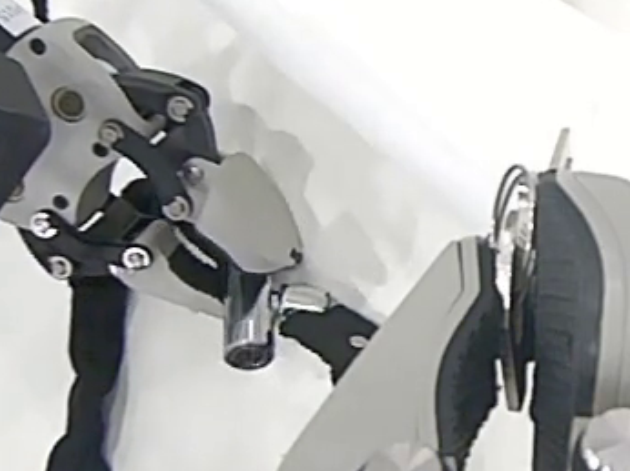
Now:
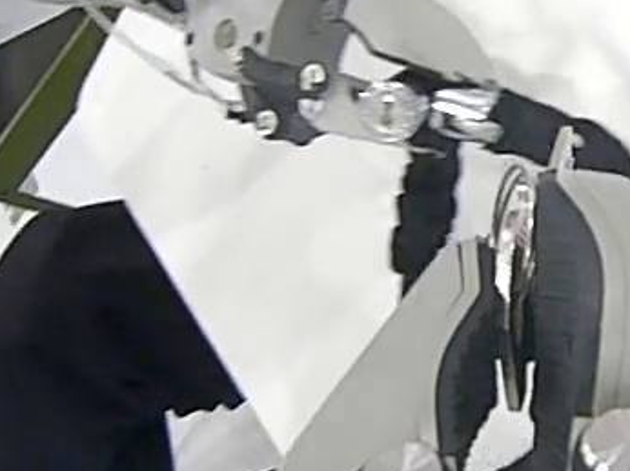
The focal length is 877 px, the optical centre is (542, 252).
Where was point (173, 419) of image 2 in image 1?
out of view
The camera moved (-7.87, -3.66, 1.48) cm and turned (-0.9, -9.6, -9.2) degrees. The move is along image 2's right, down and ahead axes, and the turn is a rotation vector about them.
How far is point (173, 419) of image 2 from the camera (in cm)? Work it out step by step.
In image 1: out of view, so can't triangulate
Depth by eye ≈ 77.4 cm
